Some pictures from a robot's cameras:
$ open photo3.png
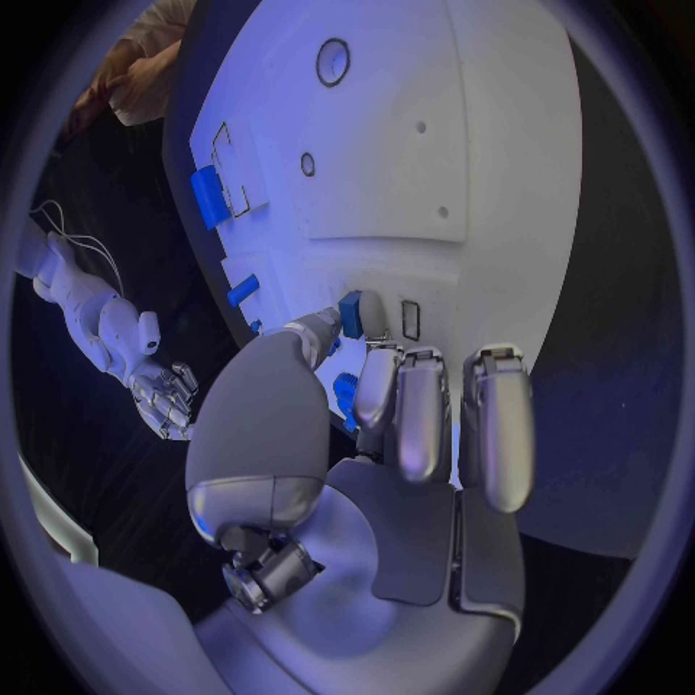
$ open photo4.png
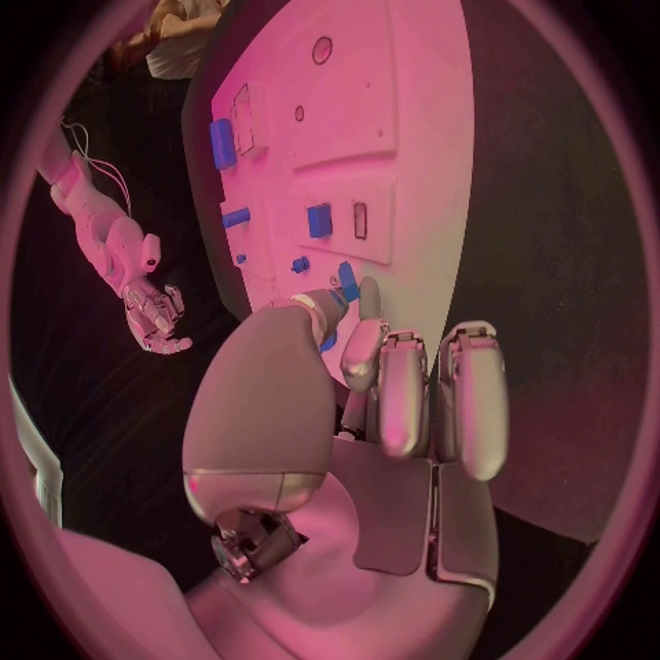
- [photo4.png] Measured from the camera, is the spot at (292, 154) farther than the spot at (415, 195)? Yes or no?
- Yes
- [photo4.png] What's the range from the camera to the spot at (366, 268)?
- 0.163 m
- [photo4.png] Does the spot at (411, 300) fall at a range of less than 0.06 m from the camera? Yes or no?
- No
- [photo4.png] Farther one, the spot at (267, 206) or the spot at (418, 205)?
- The spot at (267, 206)
